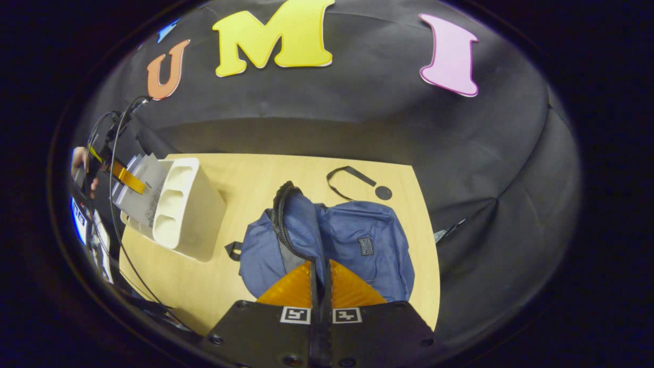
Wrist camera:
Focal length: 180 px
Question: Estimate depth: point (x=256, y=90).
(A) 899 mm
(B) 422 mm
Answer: (B) 422 mm

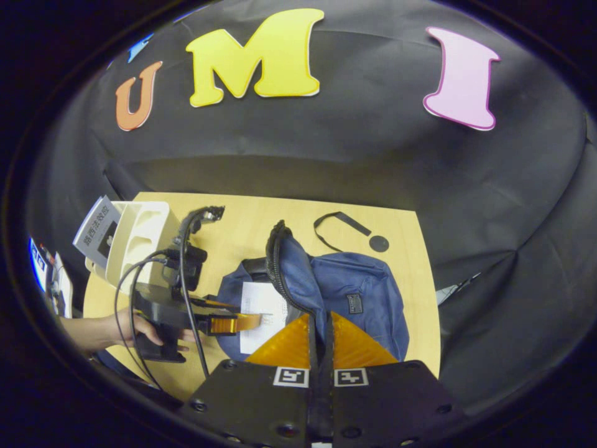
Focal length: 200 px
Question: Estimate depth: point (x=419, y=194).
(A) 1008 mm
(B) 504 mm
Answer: (B) 504 mm

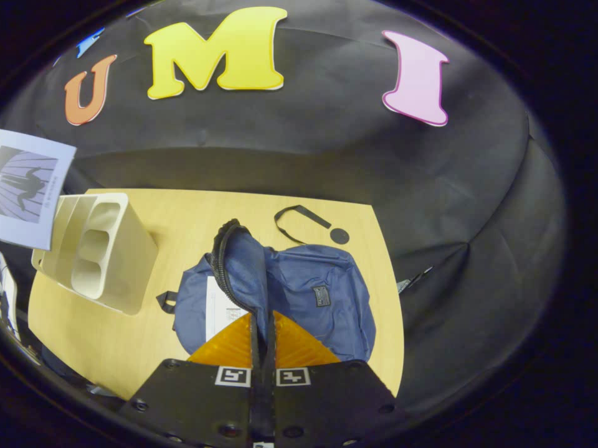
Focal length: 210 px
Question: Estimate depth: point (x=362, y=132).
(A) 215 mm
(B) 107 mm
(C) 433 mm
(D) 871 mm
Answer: (C) 433 mm

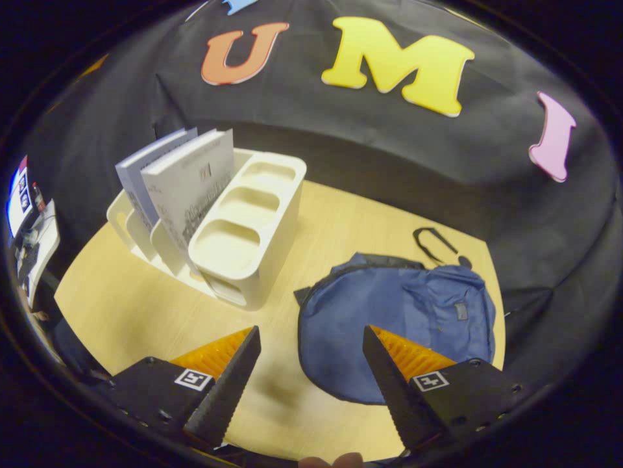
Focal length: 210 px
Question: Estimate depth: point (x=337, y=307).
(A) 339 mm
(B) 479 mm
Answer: (A) 339 mm

